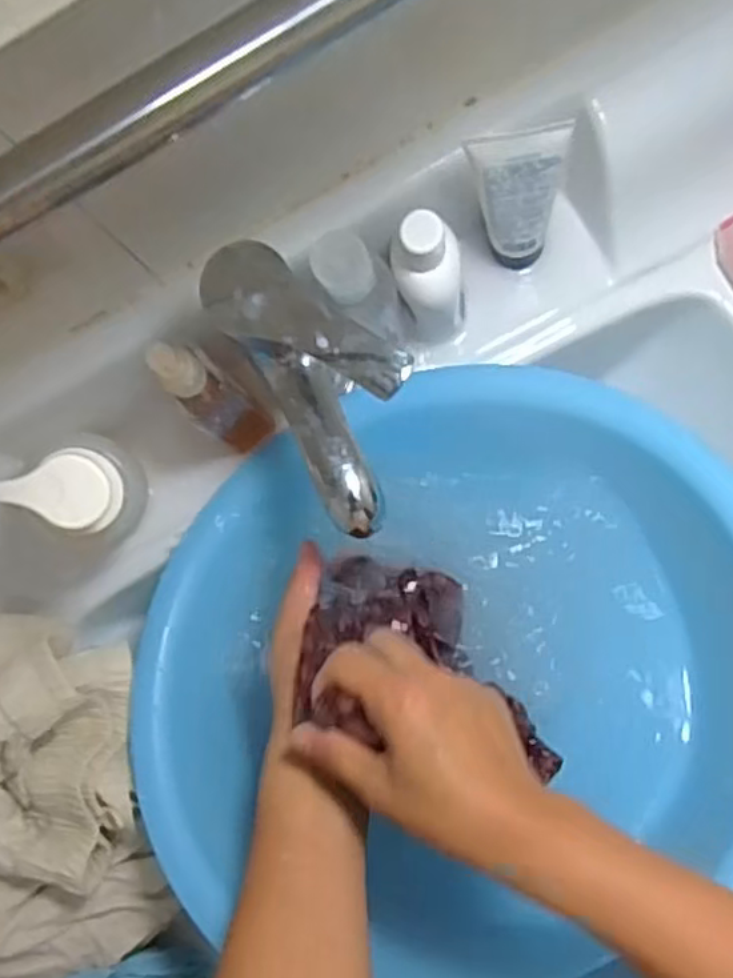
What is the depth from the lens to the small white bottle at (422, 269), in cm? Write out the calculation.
Edge pixels: (410, 212), (451, 340)
Real span across the line of sight ≈ 7.6 cm
Apparent span = √((451 − 410)² + (340 − 212)²) = 134 px
Focal length ≈ 850 px
Depth = focal length × real span / apparent span = 850 × 7.6 / 134 = 48.2 cm
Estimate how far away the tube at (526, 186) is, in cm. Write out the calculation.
Edge pixels: (519, 131), (519, 269)
Real span across the line of sight ≈ 7.5 cm
Apparent span = 269 − 131 = 138 px
Depth = focal length × real span / apparent span = 850 × 7.5 / 138 = 46.2 cm
